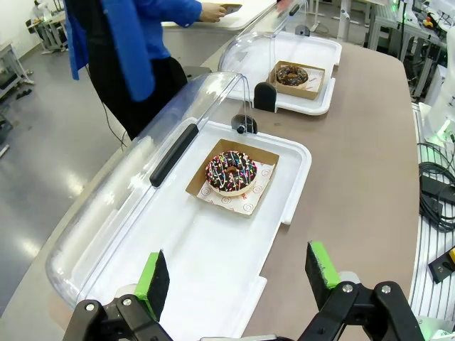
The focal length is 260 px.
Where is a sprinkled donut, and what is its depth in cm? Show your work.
Location: (231, 173)
Opposite edges: (214, 190), (247, 157)
Size in the image = √((247 - 214)² + (190 - 157)²) = 47 px
Actual size ≈ 8.9 cm
Distance from the camera = focal length × actual size / size in the image = 260 × 8.9 / 47 = 49.2 cm
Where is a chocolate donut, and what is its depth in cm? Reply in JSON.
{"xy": [293, 76], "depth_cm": 64.7}
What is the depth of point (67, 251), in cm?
25.1
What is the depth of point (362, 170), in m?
0.489
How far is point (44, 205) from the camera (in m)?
1.629
